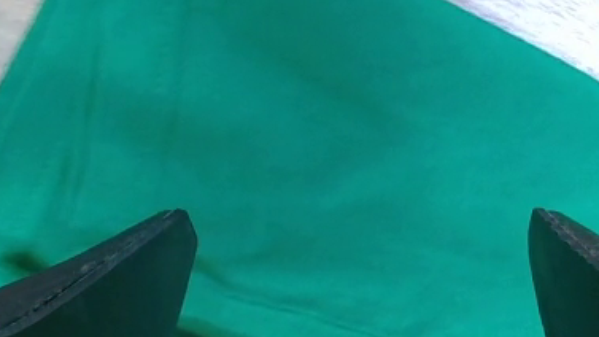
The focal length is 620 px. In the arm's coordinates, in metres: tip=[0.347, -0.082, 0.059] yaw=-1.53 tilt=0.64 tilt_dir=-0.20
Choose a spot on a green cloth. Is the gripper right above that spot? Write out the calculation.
Green cloth: pixel (359, 142)
Going straight down, the gripper lands at: (340, 168)
Gap right in the picture ≈ 0.006 m
Gap up in the picture ≈ 0.008 m
Picture right, in the arm's axes = (cos(yaw), sin(yaw)) = (cos(-1.53), sin(-1.53)) = (0.041, -0.999)
Picture up, in the arm's axes = (-sin(yaw), cos(yaw)) = (0.999, 0.041)
Move = gap right · picture right + gap up · picture up = 0.006 · (0.041, -0.999) + 0.008 · (0.999, 0.041) = (0.008, -0.006) m
New position = tip + move = (0.347, -0.082) + (0.008, -0.006) = (0.355, -0.088) m
Distance to move = √(0.008² + (-0.006)²) = 0.010 m
Lined up (within 0.02 m)? 0.010 < 0.02, so yes
